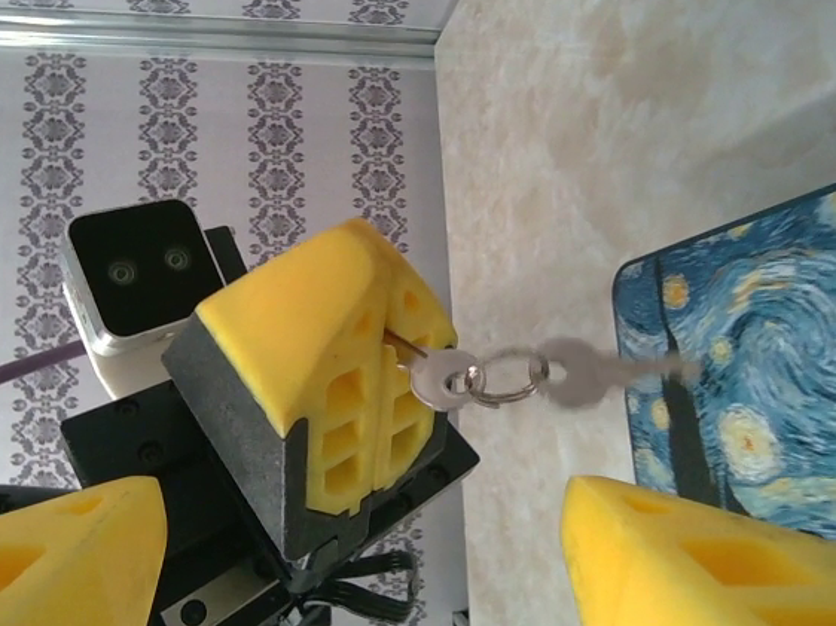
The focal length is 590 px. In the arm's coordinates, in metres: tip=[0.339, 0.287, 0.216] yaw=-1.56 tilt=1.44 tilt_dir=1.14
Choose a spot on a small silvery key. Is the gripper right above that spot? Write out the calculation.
Small silvery key: pixel (436, 376)
Going straight down, the gripper lands: right of the picture
Offset right in the picture ≈ -0.017 m
Offset up in the picture ≈ 0.017 m
Picture right, in the arm's axes = (cos(yaw), sin(yaw)) = (cos(-1.56), sin(-1.56)) = (0.011, -1.000)
Picture up, in the arm's axes = (-sin(yaw), cos(yaw)) = (1.000, 0.011)
Move = offset right * picture right + offset up * picture up = -0.017 * (0.011, -1.000) + 0.017 * (1.000, 0.011) = (0.017, 0.017) m
Target = tip + move = (0.339, 0.287) + (0.017, 0.017) = (0.356, 0.304) m
Length of the move = sqrt(0.017^2 + 0.017^2) = 0.024 m
Lined up (within 0.02 m)? 0.024 >= 0.02, so no
